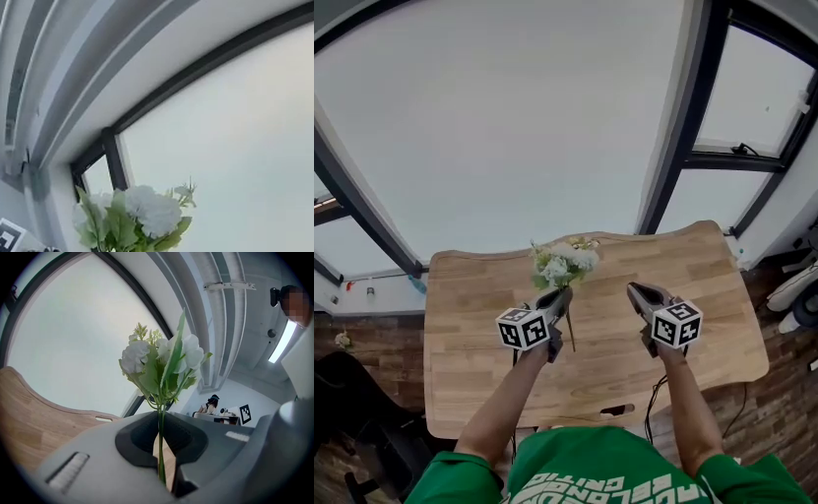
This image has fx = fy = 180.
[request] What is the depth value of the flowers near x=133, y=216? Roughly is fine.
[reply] Estimated at 18 centimeters.
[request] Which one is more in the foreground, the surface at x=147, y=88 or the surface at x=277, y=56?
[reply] That's the surface at x=277, y=56.
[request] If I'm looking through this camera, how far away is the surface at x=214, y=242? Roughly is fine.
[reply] 81 centimeters.
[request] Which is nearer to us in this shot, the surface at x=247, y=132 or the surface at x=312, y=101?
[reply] The surface at x=312, y=101, I think.
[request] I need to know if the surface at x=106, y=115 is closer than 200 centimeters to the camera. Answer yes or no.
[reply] yes
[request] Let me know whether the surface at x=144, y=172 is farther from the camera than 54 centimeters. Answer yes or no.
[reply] yes
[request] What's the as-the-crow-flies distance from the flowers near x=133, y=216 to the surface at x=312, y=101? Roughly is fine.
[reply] 79 centimeters or so.
